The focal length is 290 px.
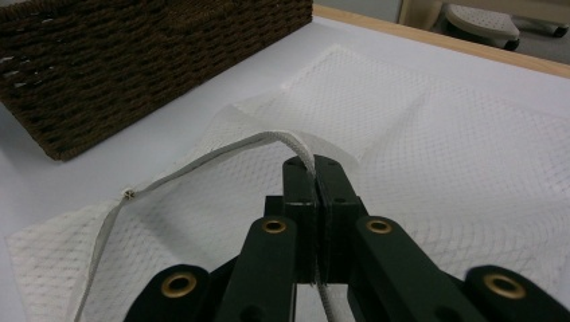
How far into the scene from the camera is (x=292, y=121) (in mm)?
281

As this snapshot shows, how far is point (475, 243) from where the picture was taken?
0.187 m

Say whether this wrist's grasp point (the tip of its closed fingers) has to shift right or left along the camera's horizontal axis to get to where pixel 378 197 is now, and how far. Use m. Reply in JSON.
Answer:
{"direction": "right", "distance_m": 0.060}

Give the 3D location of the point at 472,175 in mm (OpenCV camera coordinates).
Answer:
(145, 11, 225)

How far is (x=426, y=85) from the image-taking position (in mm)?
308

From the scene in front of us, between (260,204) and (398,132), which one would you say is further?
(398,132)

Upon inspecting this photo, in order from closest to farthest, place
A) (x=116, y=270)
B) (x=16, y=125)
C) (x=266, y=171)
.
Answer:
1. (x=116, y=270)
2. (x=266, y=171)
3. (x=16, y=125)

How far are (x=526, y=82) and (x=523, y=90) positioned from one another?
0.017 metres

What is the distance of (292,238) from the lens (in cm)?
6.6

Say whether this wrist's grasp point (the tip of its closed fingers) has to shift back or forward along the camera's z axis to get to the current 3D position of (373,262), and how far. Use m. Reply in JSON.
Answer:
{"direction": "back", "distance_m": 0.053}

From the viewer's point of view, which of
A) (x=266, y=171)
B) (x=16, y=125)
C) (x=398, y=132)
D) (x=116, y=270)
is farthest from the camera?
(x=16, y=125)

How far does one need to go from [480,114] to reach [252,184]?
22.2 centimetres

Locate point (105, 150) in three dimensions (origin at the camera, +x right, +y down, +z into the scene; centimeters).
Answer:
(-16.4, -0.9, 26.6)

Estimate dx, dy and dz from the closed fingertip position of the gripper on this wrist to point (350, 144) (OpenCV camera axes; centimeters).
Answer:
(4.8, -2.1, 14.3)

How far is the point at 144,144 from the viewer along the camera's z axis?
0.887 feet

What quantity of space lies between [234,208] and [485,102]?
0.852ft

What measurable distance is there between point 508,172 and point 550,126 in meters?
0.079

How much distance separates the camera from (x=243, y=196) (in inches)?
8.78

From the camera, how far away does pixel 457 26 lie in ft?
4.942

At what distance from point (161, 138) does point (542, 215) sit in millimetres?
306

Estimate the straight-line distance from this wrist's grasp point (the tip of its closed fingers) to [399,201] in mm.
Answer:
127

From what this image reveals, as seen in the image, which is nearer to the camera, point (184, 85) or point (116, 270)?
point (116, 270)

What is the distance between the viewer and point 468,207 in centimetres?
20.6

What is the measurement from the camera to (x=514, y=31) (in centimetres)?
139.7

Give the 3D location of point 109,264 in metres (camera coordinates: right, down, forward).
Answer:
(-0.115, 0.069, 0.191)

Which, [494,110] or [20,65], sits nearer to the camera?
[20,65]

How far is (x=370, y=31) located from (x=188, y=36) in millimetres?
246
